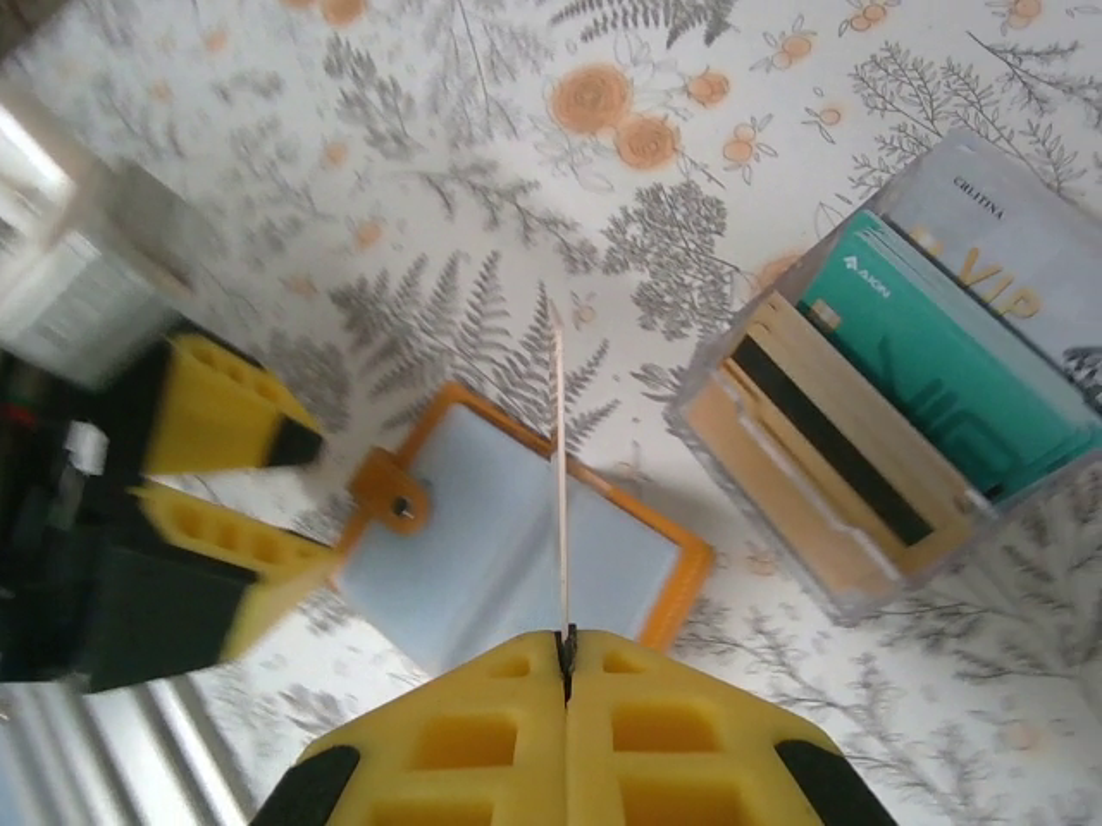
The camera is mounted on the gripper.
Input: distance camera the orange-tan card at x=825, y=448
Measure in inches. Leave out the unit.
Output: 8.7
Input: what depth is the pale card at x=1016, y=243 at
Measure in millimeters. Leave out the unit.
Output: 197
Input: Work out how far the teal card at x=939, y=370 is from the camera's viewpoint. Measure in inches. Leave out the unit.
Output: 8.1
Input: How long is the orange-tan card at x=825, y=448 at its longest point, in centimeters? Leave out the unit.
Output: 9.4
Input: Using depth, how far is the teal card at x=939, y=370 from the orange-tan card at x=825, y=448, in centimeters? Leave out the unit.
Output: 4.1
